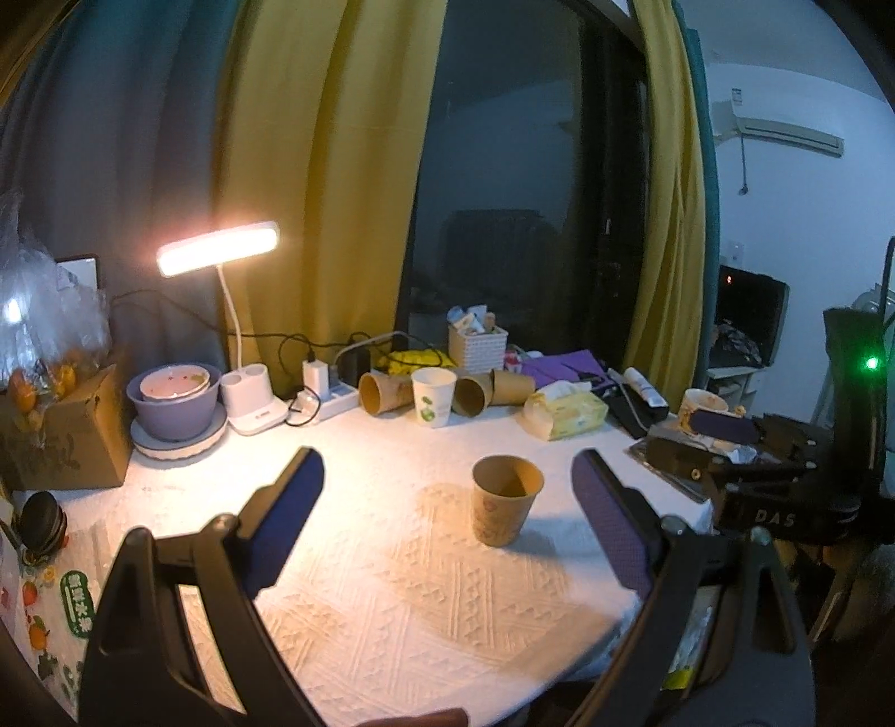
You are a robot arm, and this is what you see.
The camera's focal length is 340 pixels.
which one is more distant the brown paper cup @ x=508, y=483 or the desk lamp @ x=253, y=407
The desk lamp, I'd say.
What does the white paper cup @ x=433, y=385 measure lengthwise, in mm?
around 98 millimeters
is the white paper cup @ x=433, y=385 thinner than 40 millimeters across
No
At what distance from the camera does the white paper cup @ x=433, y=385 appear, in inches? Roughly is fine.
About 22 inches from the camera.
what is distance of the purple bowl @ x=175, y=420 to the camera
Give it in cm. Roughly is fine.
It's 36 centimeters away.
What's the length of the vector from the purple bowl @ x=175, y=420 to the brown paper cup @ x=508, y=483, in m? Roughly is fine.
Approximately 0.44 meters.
